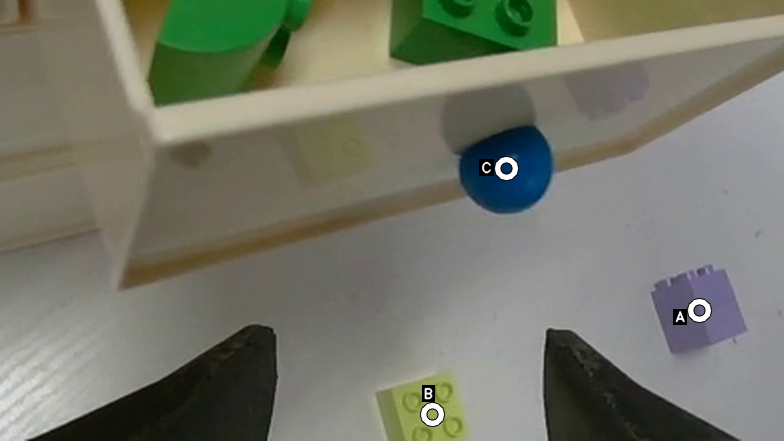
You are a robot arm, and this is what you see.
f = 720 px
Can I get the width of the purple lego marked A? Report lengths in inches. Just about 1.7 inches.
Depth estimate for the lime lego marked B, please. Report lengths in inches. Close to 12.7 inches.
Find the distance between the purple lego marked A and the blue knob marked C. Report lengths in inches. Approximately 11.8 inches.
